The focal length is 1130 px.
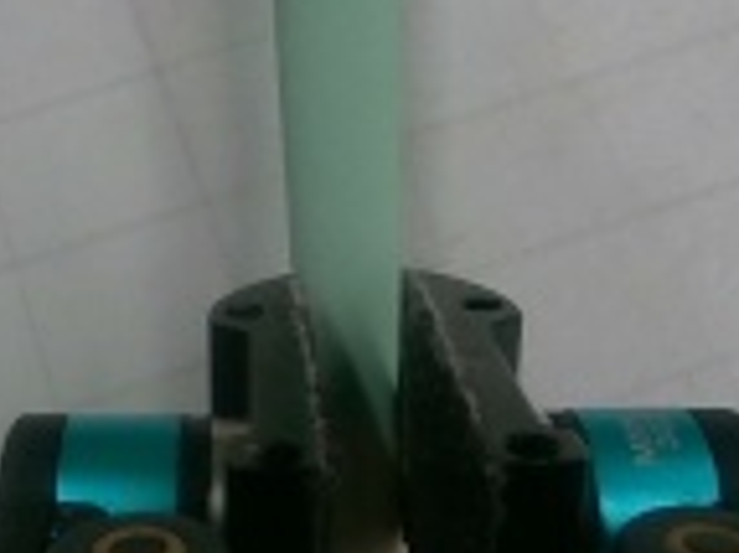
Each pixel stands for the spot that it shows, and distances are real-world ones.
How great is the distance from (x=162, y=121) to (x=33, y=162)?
0.017 m

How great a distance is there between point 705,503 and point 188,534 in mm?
34

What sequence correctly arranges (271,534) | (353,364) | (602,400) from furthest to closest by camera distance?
(602,400) > (353,364) > (271,534)

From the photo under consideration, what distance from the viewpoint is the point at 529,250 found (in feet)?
0.441

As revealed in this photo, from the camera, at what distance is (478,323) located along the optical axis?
9.2 cm

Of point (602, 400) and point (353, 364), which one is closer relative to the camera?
point (353, 364)

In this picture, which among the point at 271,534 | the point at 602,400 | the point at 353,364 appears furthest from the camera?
the point at 602,400

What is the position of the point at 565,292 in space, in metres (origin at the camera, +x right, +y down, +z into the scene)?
(0.022, 0.002, 0.133)

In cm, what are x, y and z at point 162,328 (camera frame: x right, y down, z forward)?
(-2.4, 0.6, 12.8)

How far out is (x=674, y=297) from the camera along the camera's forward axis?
0.436 ft

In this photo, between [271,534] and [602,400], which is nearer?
[271,534]

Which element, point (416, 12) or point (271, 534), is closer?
point (271, 534)

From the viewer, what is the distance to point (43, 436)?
0.076m

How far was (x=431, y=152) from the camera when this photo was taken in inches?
5.47

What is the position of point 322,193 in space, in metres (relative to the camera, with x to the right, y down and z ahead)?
(-0.004, -0.007, 0.099)

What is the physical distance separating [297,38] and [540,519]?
0.055 metres

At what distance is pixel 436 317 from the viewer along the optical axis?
92mm

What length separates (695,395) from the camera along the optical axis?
0.421 ft

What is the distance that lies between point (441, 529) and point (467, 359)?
0.042 ft

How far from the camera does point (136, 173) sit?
136 millimetres

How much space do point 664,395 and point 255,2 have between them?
7.0 cm

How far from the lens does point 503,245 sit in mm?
134
